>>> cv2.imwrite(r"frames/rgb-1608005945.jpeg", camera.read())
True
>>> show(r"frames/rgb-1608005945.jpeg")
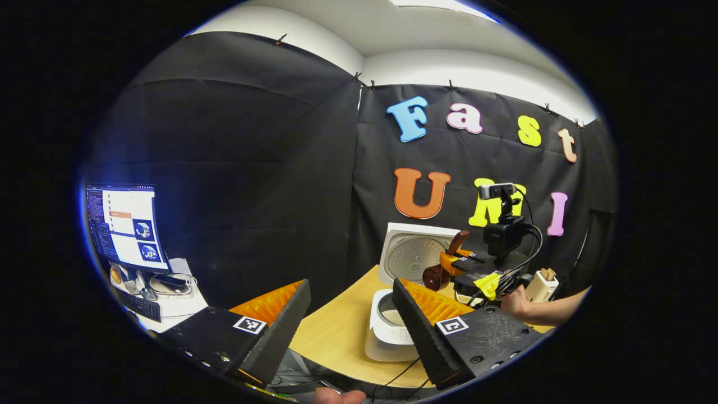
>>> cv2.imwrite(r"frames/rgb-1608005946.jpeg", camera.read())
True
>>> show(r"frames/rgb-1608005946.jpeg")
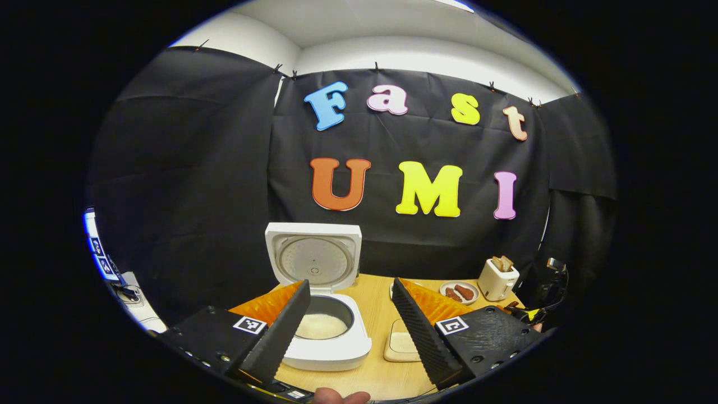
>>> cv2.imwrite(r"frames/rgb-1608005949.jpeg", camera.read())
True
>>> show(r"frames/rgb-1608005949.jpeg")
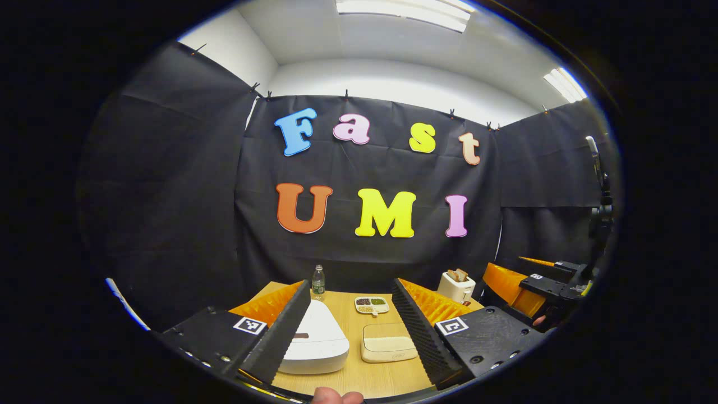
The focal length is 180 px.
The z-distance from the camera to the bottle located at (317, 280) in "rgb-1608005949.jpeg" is 67.0cm.
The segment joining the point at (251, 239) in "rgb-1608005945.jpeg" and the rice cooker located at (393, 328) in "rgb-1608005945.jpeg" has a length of 61.1cm.
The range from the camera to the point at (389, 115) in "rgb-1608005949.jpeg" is 97.6cm.
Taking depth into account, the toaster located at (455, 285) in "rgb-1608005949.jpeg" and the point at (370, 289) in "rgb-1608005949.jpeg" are 47.0cm apart.
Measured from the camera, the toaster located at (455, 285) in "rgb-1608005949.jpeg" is 61.6cm away.
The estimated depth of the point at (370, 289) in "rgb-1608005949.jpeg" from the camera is 89.5cm.
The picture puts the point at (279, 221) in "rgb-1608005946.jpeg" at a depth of 93.9cm.
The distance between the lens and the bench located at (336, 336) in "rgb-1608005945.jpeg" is 36.6cm.
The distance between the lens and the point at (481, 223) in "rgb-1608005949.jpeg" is 88.8cm.
